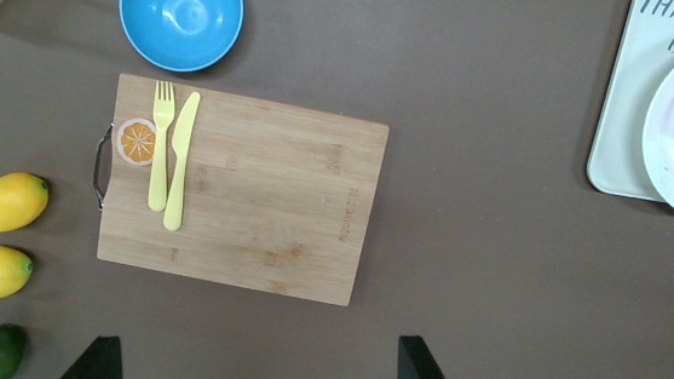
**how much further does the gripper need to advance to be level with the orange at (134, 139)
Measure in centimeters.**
40.8 centimeters.

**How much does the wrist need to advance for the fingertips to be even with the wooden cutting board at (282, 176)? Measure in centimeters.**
41.3 centimeters.

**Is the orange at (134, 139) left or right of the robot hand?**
Left.

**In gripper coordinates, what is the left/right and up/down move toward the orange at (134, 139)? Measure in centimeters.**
Left by 17.9 centimeters / up by 6.1 centimeters.

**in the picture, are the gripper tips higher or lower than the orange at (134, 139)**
Lower.

